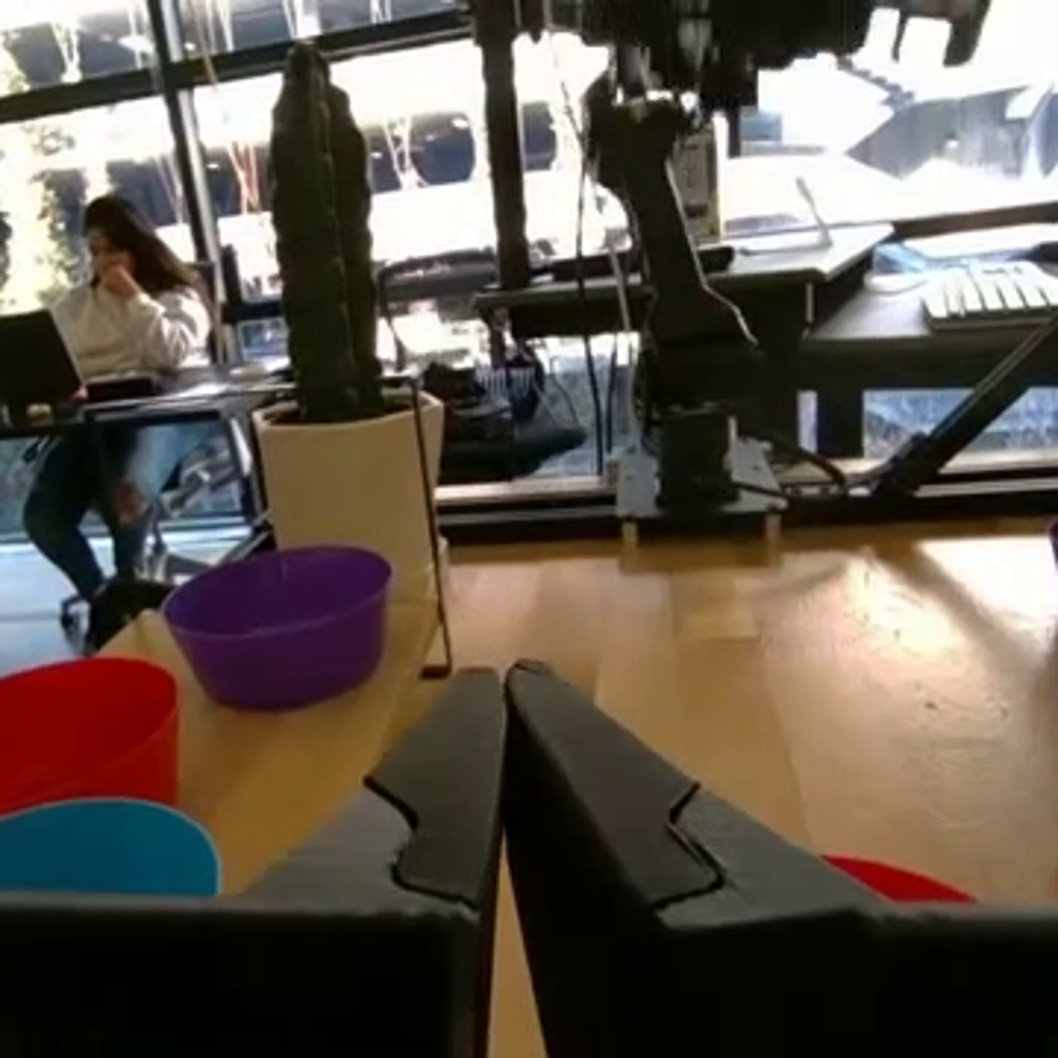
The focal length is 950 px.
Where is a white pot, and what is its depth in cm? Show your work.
Position in the image: (342, 474)
Opposite edges: (268, 496), (430, 496)
Apparent size = 430 − 268 = 162 px
True size ≈ 11.3 cm
Depth = focal length × true size / apparent size = 950 × 11.3 / 162 = 66.3 cm
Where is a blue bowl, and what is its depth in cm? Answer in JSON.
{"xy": [116, 847], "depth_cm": 32.6}
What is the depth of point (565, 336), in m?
1.31
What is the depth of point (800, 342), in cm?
116.9
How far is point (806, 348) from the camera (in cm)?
116.4
